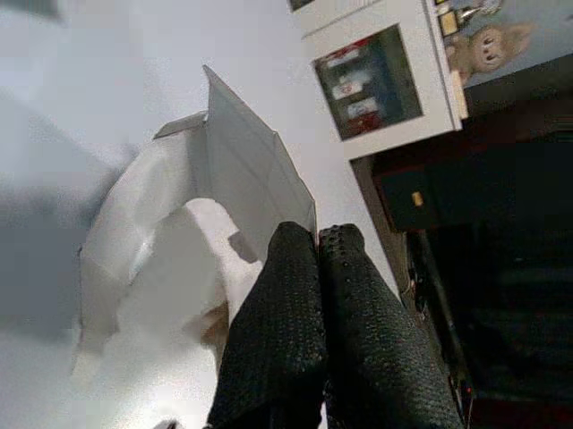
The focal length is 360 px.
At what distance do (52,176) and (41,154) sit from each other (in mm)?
11

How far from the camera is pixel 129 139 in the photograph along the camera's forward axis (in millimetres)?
213

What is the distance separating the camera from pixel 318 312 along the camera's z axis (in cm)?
6.2

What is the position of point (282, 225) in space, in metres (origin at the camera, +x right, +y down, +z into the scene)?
(0.000, 0.004, 0.090)

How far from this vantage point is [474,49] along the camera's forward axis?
41.97 inches

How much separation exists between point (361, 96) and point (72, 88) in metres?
0.91

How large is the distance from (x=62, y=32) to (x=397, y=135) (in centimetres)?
90.5

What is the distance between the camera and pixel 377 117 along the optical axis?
100.7 centimetres

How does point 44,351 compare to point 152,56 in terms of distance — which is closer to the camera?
point 44,351

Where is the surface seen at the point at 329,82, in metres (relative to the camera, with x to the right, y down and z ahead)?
(0.126, -0.348, 0.999)

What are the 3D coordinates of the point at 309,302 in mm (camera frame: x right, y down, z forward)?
(5, 16, 63)

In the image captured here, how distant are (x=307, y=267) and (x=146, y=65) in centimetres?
22.1

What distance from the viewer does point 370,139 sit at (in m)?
1.01

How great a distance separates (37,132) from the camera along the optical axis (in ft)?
0.56

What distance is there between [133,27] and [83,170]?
113mm

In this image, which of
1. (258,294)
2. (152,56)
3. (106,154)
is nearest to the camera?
(258,294)

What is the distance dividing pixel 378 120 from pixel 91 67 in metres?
0.90

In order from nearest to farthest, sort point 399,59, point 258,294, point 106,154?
point 258,294 < point 106,154 < point 399,59

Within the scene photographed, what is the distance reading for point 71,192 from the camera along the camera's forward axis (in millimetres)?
176

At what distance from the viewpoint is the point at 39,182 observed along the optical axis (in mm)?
165

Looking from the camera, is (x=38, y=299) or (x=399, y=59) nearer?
(x=38, y=299)

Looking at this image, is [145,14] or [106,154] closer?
[106,154]

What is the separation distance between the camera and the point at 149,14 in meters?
0.26
